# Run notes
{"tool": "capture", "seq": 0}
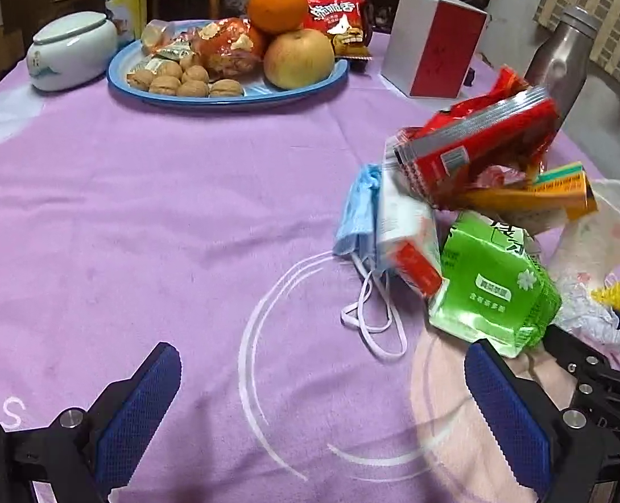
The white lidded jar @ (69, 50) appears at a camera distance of 30 cm.
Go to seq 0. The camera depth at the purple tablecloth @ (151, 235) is 22 cm.
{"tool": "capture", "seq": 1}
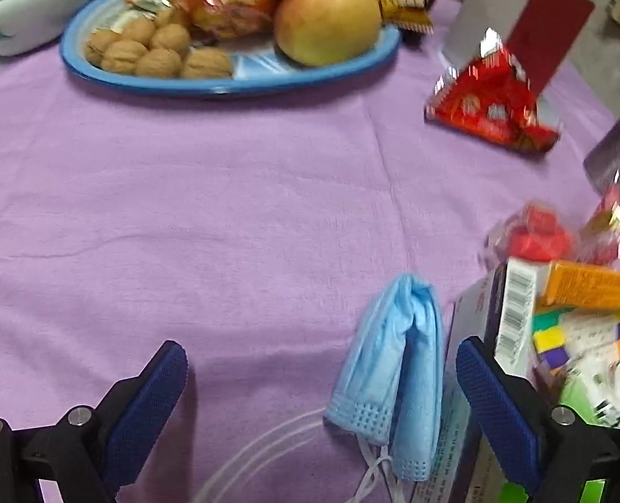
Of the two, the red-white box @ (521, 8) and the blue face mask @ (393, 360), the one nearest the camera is the blue face mask.
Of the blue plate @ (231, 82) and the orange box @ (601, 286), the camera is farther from the blue plate.
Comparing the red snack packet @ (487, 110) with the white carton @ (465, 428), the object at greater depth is the red snack packet.
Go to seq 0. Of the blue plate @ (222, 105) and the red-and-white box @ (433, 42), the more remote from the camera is the red-and-white box.
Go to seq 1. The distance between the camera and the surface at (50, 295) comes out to 13 cm.
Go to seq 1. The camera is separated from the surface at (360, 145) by 21 cm.
